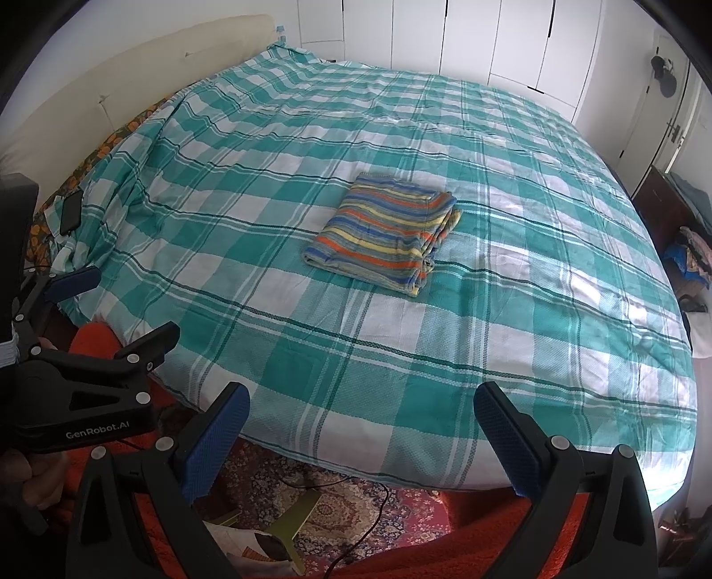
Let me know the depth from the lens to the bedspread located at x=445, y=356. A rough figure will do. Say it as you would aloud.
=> thirteen inches
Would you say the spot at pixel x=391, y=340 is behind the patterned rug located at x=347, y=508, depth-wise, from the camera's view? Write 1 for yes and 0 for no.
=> 0
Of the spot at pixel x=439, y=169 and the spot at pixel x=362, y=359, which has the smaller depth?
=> the spot at pixel x=362, y=359
